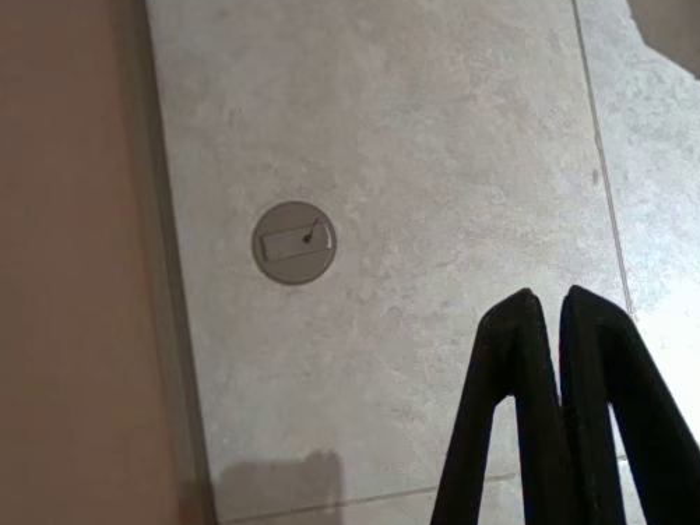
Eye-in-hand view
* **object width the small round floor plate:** 2.3 inches
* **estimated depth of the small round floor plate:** 24.7 inches
